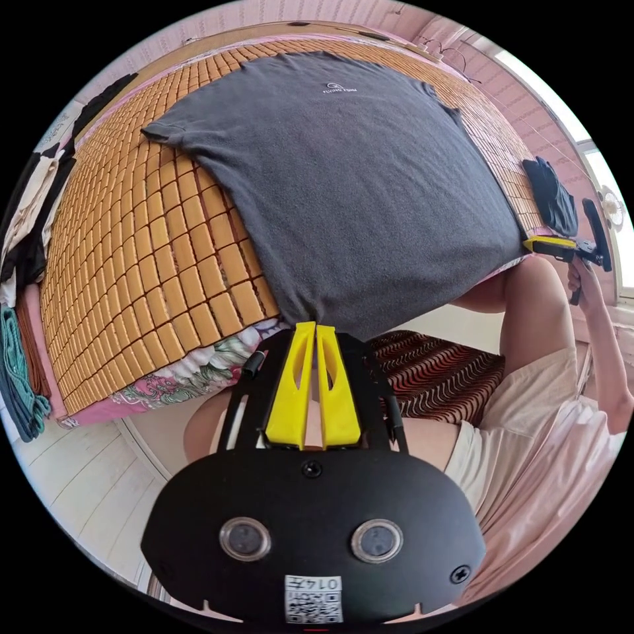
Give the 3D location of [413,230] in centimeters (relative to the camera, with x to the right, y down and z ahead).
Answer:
(13.2, -12.9, 22.1)

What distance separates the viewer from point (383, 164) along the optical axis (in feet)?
0.69

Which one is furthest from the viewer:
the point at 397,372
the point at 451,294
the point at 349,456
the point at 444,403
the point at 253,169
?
the point at 397,372

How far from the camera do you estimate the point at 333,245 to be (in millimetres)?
212

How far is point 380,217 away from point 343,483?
26.3 centimetres

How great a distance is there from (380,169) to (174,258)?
0.32m

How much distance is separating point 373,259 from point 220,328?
20.5 centimetres

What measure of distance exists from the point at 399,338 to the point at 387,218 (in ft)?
1.88

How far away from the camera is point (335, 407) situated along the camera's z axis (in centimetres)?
7.1

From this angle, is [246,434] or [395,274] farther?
[395,274]

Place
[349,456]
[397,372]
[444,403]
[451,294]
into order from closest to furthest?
[349,456], [451,294], [444,403], [397,372]

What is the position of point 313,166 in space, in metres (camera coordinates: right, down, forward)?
(-0.007, -0.210, 0.199)

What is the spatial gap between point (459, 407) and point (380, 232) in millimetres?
383

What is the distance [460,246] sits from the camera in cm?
23.5

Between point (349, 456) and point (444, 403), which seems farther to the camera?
point (444, 403)

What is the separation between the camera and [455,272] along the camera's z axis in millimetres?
242

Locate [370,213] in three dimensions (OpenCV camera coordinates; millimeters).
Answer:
(67, -141, 212)

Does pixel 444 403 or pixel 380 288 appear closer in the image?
pixel 380 288

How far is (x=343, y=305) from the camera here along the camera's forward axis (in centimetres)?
22.5

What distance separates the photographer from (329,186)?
0.20m

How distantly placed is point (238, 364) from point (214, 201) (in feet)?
0.73

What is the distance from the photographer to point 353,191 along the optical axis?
8.18 inches

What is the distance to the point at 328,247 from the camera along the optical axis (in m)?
0.21
